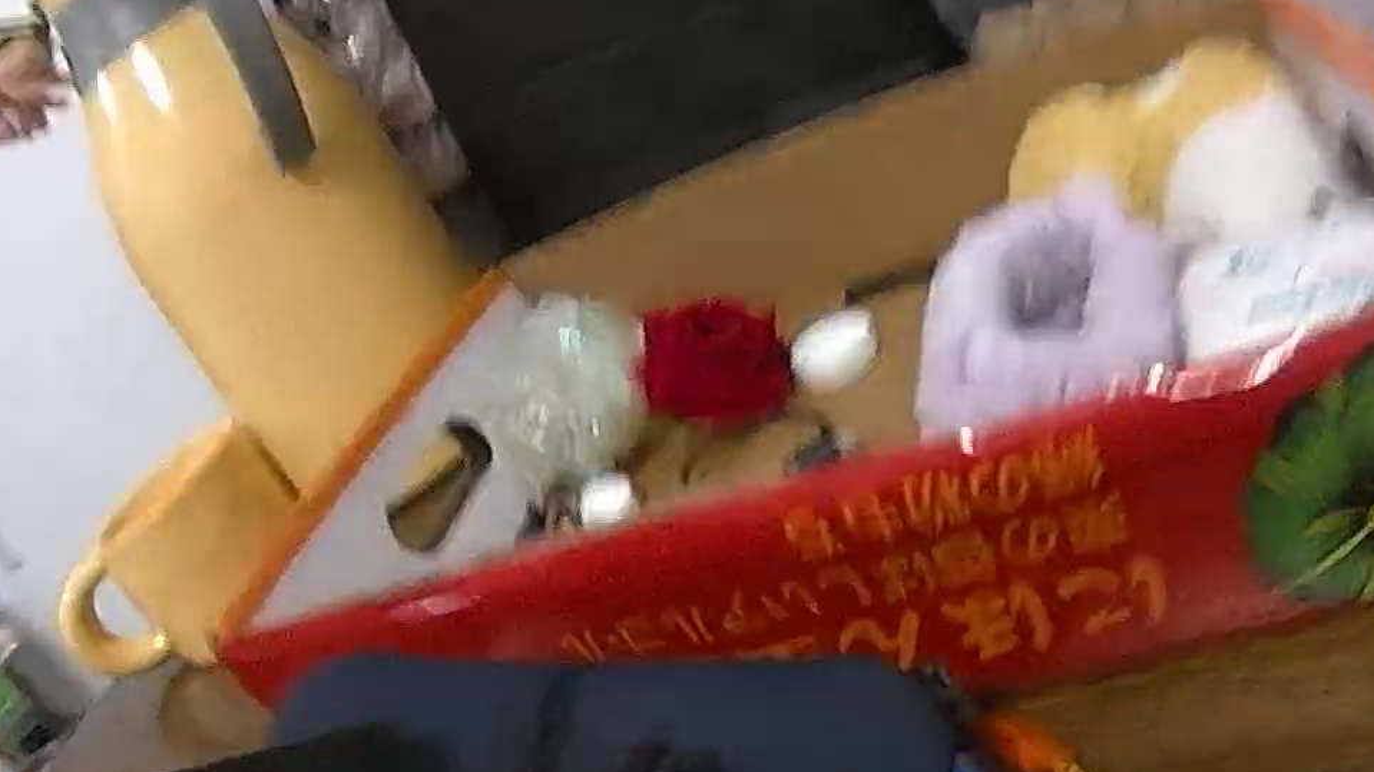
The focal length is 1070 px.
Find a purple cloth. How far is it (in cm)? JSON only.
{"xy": [1055, 302], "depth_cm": 24.1}
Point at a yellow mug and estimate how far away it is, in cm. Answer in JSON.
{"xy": [211, 509], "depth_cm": 41.7}
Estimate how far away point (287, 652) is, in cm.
24.8
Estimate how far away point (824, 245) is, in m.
0.401
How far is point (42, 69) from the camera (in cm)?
45.2
